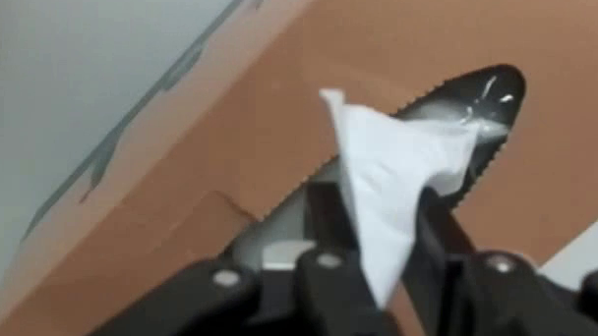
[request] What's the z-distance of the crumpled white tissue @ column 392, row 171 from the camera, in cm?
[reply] 16.2
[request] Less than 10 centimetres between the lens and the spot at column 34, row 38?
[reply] No.
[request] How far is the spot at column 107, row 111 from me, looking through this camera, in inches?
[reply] 12.8
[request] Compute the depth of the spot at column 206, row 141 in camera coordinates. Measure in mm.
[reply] 205
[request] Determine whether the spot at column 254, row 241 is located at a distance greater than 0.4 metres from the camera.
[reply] No.
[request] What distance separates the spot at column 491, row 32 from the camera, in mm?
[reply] 200
